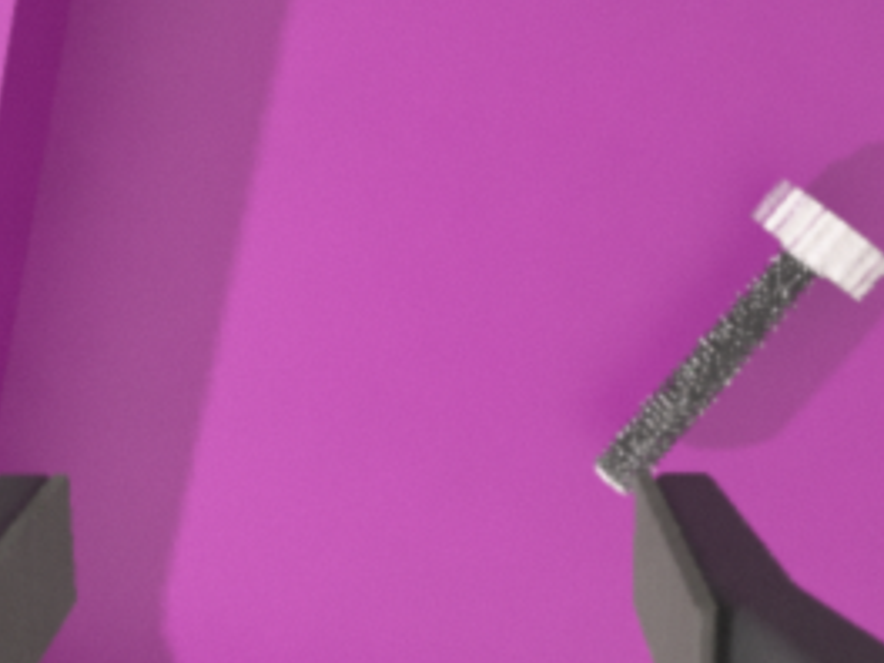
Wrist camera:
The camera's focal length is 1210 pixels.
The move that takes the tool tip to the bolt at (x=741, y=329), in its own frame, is 7 cm right, 1 cm up and 7 cm forward.
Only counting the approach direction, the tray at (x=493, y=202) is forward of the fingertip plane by 8 cm.
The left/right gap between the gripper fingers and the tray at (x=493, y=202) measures 2 cm right.
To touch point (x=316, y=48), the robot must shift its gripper 1 cm left, 6 cm up and 9 cm forward.
